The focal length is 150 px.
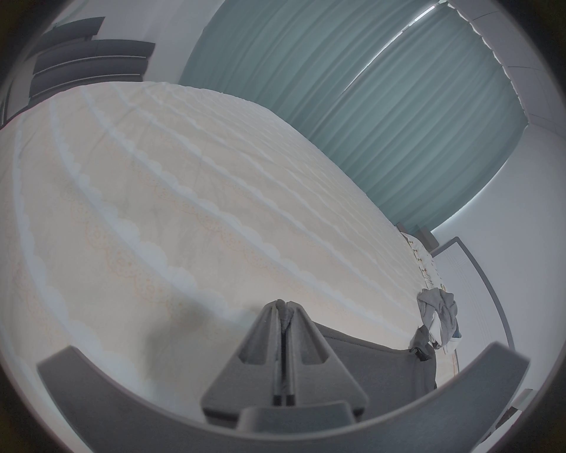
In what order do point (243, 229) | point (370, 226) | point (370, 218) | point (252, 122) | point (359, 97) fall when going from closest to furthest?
point (243, 229), point (252, 122), point (370, 226), point (370, 218), point (359, 97)

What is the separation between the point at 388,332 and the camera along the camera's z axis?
212 mm

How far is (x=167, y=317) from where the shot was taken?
78 mm

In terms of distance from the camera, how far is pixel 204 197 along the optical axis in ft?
0.520

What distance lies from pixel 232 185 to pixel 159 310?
0.167 meters

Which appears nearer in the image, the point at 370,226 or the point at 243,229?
the point at 243,229

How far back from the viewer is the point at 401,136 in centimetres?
99.5

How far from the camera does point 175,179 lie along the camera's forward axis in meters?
0.148

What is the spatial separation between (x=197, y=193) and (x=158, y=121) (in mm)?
185

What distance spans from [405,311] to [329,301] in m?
0.329

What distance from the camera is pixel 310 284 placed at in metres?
0.178

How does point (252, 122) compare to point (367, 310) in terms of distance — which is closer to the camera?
point (367, 310)

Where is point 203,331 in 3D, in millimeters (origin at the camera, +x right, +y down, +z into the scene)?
(-55, 74, 88)

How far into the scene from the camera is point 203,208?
0.149 metres

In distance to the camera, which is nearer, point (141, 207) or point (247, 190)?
point (141, 207)

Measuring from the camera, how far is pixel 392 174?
1204 millimetres

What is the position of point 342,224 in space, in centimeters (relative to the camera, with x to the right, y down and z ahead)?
(14.2, -0.5, 35.0)

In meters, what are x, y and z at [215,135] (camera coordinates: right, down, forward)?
(-0.130, -0.179, 0.258)

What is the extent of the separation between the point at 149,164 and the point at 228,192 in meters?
0.103

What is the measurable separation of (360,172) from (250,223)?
4.710 ft

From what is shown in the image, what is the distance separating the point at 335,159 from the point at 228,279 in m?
1.439

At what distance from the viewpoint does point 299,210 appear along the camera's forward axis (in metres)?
0.265

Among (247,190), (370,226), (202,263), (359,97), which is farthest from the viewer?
(359,97)
